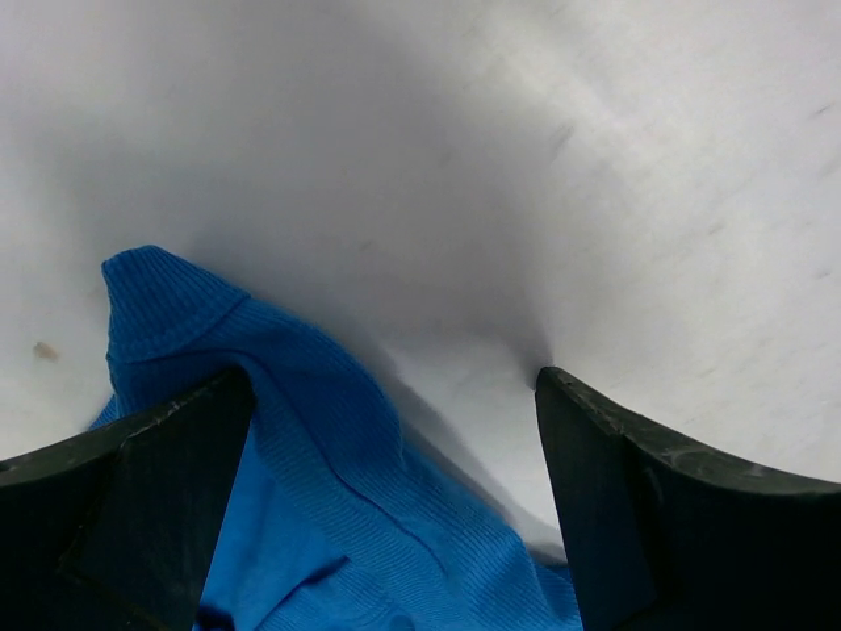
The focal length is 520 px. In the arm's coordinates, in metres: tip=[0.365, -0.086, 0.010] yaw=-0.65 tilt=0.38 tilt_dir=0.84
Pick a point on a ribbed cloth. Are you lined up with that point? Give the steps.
Ribbed cloth: pixel (348, 535)
Spot straight below the gripper: (392, 378)
Offset right in the image ~ -0.014 m
Offset up in the image ~ -0.044 m
Image right, in the arm's axes = (cos(yaw), sin(yaw)) = (cos(-0.65), sin(-0.65)) = (0.796, -0.605)
Image up, in the arm's axes = (-sin(yaw), cos(yaw)) = (0.605, 0.796)
Move = offset right * image right + offset up * image up = -0.014 * (0.796, -0.605) + (-0.044) * (0.605, 0.796) = (-0.038, -0.027) m
Target = tip + move = (0.365, -0.086) + (-0.038, -0.027) = (0.327, -0.113) m
Distance to move = sqrt((-0.038)**2 + (-0.027)**2) = 0.047 m
Lined up (within 0.02 m)? 0.047 >= 0.02, so no
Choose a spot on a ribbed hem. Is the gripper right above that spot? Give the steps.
Ribbed hem: pixel (167, 301)
Spot straight below the gripper: (392, 378)
Offset right in the image ~ -0.052 m
Offset up in the image ~ 0.033 m
Image right, in the arm's axes = (cos(yaw), sin(yaw)) = (cos(-0.65), sin(-0.65)) = (0.796, -0.605)
Image up, in the arm's axes = (-sin(yaw), cos(yaw)) = (0.605, 0.796)
Move = offset right * image right + offset up * image up = -0.052 * (0.796, -0.605) + 0.033 * (0.605, 0.796) = (-0.021, 0.058) m
Target = tip + move = (0.365, -0.086) + (-0.021, 0.058) = (0.344, -0.028) m
Distance to move = sqrt((-0.021)**2 + 0.058**2) = 0.062 m
Lined up (within 0.02 m)? 0.062 >= 0.02, so no
